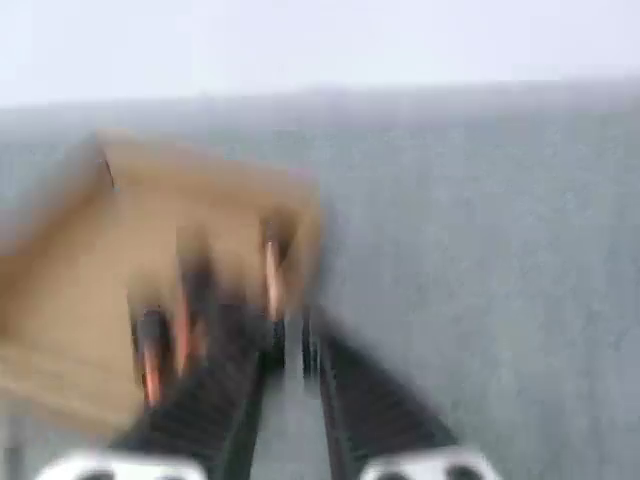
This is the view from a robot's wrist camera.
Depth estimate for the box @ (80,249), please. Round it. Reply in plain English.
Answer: It's roughly 31 centimeters from the lens.
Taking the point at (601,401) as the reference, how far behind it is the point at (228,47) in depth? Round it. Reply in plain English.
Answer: by 18 centimeters
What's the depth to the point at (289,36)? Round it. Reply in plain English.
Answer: It's about 42 centimeters away.
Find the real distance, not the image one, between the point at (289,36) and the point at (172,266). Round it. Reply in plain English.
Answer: Just about 25 centimeters.
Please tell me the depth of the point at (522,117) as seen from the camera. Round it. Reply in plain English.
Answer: Looks like 46 centimeters.
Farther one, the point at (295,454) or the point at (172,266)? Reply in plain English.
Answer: The point at (172,266) is further.
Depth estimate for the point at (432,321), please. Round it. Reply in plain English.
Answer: Its depth is about 27 centimeters.
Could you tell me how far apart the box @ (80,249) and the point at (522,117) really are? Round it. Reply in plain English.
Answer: About 42 centimeters apart.
